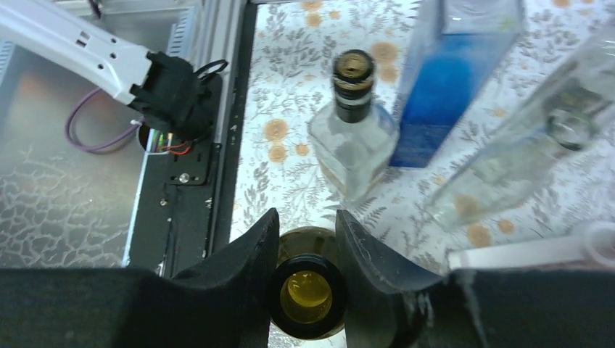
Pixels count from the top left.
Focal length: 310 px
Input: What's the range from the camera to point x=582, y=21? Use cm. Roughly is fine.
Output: Seen from the camera, point x=582, y=21 lies at a depth of 49 centimetres.
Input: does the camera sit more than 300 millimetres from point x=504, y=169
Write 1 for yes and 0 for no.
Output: 0
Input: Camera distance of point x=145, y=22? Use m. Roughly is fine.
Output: Measured from the camera, point x=145, y=22 is 0.61 metres away.
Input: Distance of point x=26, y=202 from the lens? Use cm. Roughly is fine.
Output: The range from the camera to point x=26, y=202 is 52 centimetres.
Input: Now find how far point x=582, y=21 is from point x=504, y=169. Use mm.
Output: Between point x=504, y=169 and point x=582, y=21, the distance is 449 millimetres.
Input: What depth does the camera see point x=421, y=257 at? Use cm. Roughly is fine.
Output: Measured from the camera, point x=421, y=257 is 42 centimetres away.
